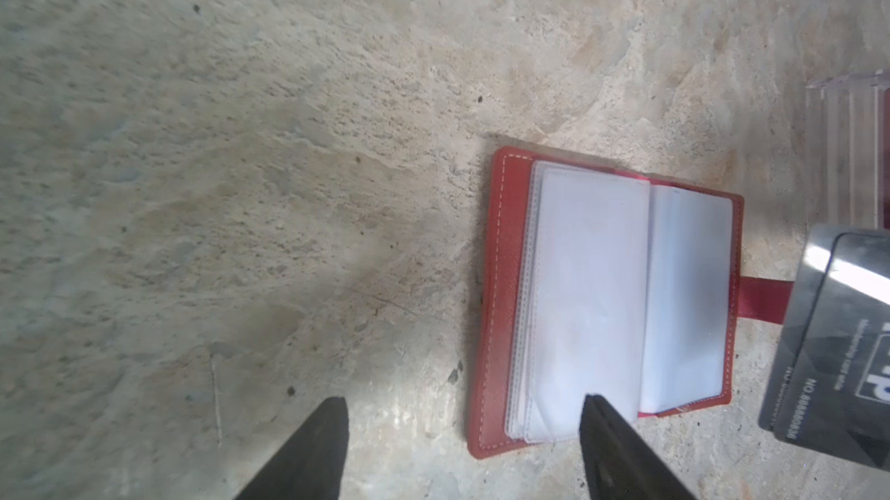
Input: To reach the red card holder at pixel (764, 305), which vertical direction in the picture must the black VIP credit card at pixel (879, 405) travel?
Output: Up
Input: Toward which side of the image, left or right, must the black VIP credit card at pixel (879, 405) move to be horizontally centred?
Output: Left
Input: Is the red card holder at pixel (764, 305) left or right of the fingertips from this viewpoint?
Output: Right
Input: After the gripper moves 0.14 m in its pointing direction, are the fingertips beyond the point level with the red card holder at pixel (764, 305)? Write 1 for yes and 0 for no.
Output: 1
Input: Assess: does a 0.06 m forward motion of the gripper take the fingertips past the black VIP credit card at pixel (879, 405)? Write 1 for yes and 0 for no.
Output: 1
